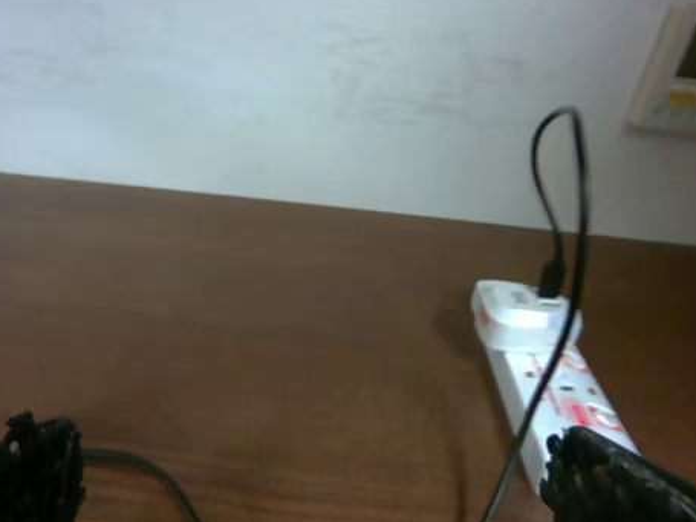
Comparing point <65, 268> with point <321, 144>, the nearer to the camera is point <65, 268>.
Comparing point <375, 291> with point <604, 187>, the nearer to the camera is point <375, 291>.
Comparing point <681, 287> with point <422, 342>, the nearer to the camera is point <422, 342>.
